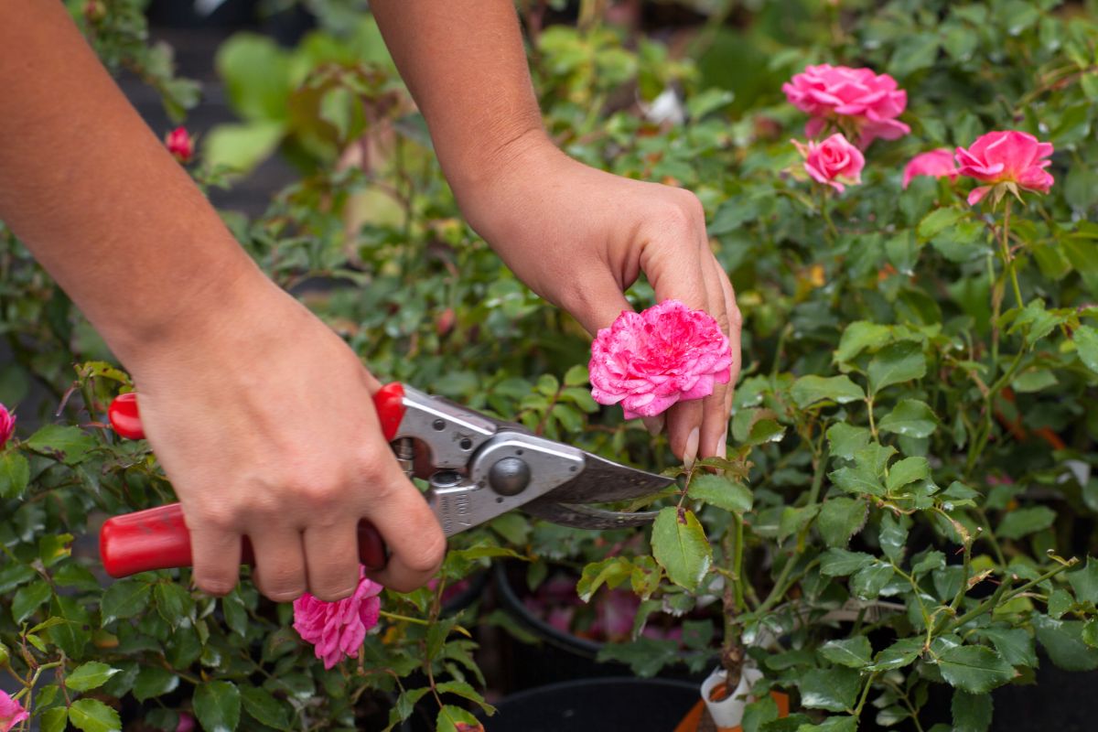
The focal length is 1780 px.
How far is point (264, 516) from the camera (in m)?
0.56
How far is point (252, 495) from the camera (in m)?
0.56
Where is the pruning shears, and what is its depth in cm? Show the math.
Location: (455, 479)
Edge pixels: (103, 523), (670, 479)
Size in the image = sqrt((670 - 103)**2 + (523 - 479)**2) = 569 px
Actual size ~ 20.8 cm
Distance from the camera = focal length * actual size / size in the image = 1780 * 20.8 / 569 = 65.1 cm
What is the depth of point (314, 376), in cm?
56.3
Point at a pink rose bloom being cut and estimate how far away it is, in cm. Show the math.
Location: (659, 359)
Edge pixels: (591, 376), (726, 341)
Size in the image = sqrt((726 - 591)**2 + (376 - 341)**2) = 139 px
Actual size ~ 5.0 cm
Distance from the camera = focal length * actual size / size in the image = 1780 * 5.0 / 139 = 64.0 cm
